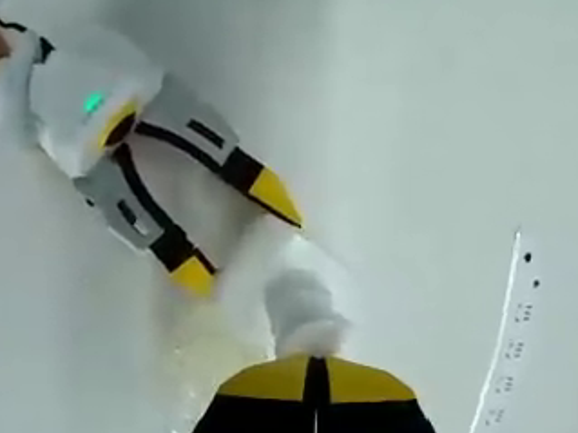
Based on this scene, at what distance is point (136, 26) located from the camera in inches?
10.54

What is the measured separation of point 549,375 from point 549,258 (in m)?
0.143

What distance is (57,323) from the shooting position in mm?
274

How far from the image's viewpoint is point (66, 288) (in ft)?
0.900

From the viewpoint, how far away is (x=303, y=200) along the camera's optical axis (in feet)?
0.952

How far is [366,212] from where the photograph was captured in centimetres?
29.7

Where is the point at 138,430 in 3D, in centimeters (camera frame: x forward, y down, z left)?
(28.9, 19.6, 13.5)

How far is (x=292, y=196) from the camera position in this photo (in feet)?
0.948

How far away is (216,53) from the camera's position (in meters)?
0.277

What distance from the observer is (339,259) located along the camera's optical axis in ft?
0.969

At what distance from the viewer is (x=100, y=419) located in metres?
0.284

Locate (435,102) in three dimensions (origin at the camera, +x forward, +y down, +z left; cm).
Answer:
(29.9, -9.6, -12.5)

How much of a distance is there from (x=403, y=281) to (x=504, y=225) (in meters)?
0.114

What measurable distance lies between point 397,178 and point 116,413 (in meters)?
0.319

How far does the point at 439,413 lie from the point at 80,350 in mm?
330

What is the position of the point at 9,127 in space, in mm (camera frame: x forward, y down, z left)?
(161, -44, 150)

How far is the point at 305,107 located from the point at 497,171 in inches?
7.26

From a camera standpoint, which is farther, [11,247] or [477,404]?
[477,404]

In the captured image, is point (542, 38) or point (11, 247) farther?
point (542, 38)

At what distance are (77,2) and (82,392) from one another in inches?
13.52
